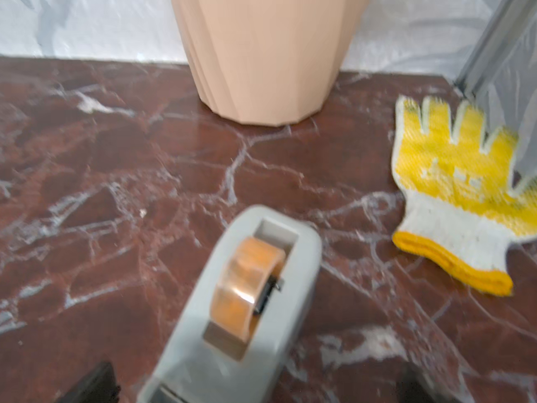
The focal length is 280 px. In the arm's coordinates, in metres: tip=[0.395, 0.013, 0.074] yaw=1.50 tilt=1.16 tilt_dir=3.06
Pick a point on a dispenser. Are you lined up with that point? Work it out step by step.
Dispenser: at (231, 339)
Going straight down, the gripper lands at: (252, 395)
Offset right in the picture ~ -0.010 m
Offset up in the picture ~ 0.020 m
Picture right, in the arm's axes = (cos(yaw), sin(yaw)) = (cos(1.50), sin(1.50)) = (0.071, 0.997)
Picture up, in the arm's axes = (-sin(yaw), cos(yaw)) = (-0.997, 0.071)
Move = offset right * picture right + offset up * picture up = -0.010 * (0.071, 0.997) + 0.020 * (-0.997, 0.071) = (-0.021, -0.009) m
Goal = tip + move = (0.395, 0.013) + (-0.021, -0.009) = (0.374, 0.004) m
Length of the move = sqrt((-0.021)**2 + (-0.009)**2) = 0.023 m
Lined up (within 0.02 m)? 0.023 >= 0.02, so no
